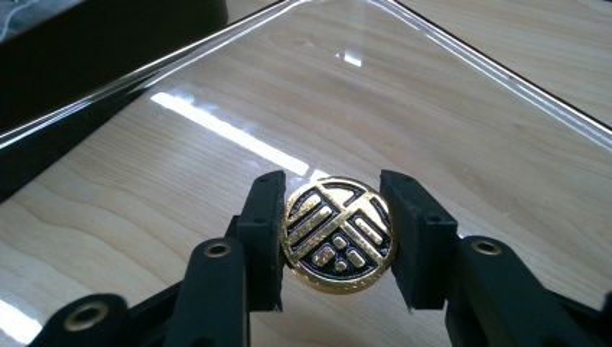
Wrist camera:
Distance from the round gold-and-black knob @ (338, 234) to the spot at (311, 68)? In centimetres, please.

17.1

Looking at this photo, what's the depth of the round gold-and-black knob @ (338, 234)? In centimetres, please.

7.8

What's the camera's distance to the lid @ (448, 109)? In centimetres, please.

20.3

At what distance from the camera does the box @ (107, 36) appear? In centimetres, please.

17.1

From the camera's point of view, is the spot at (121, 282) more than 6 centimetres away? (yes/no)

Yes

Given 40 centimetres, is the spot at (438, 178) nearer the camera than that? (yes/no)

Yes

